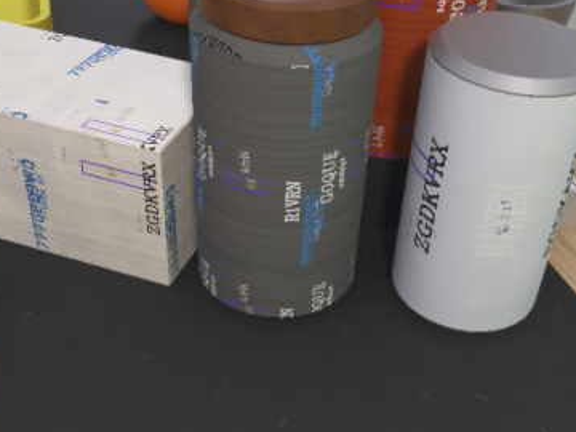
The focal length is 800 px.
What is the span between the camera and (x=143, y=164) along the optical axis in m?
0.323

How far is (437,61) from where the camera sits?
0.287 m

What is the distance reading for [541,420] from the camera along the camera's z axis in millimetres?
306

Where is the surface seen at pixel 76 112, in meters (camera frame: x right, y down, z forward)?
(-0.087, -0.042, 0.337)

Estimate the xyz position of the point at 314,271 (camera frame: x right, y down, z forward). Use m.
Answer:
(0.011, 0.023, 0.327)

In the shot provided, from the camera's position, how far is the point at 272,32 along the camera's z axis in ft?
0.869

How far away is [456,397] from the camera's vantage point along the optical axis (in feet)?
1.029

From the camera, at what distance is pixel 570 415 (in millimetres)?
308

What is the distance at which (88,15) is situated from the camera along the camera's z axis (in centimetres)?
58.7

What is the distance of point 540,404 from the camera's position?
312 mm

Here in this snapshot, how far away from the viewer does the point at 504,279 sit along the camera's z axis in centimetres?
32.0

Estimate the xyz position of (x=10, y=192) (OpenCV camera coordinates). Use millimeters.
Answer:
(-122, -10, 361)
